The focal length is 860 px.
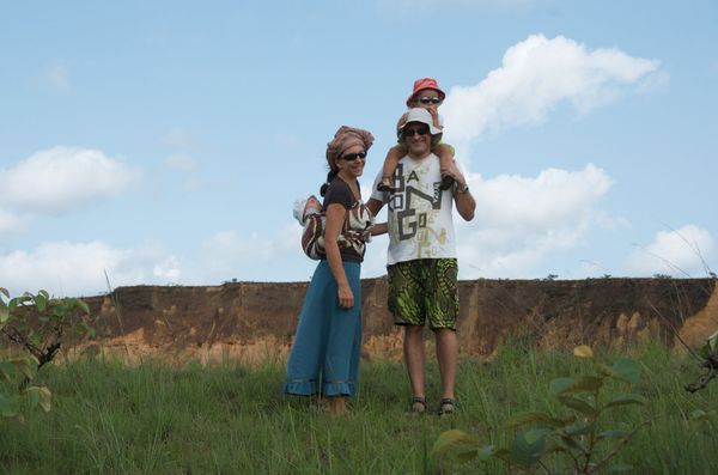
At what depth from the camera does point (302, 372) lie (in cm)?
459

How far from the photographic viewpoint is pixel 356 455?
352cm

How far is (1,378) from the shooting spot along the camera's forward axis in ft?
11.3

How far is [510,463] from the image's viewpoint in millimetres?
2254

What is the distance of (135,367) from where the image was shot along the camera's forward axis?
19.0ft

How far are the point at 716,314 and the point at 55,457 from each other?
4.84 meters

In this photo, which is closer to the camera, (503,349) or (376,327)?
(503,349)

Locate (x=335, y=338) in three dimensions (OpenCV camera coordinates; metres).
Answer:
(-0.12, 0.53, 4.55)

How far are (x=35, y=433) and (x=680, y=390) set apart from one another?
333 centimetres

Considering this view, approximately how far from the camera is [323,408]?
4.56m

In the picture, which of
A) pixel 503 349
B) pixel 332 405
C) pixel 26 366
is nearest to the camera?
pixel 26 366

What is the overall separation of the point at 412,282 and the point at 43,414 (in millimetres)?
2106

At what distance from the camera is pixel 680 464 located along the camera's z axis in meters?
2.83

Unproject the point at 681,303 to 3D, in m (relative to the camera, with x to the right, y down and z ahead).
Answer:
(2.50, 0.51, 6.65)

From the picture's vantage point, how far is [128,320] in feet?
27.3

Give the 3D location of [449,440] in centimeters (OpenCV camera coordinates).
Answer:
(22, 49, 205)

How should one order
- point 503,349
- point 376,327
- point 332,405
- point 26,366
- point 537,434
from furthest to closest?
point 376,327, point 503,349, point 332,405, point 26,366, point 537,434

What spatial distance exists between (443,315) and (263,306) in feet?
11.6

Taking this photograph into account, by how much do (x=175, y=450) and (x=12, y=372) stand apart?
894mm

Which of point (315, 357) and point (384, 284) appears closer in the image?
point (315, 357)

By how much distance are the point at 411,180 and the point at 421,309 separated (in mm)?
723

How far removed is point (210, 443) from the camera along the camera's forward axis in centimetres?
412
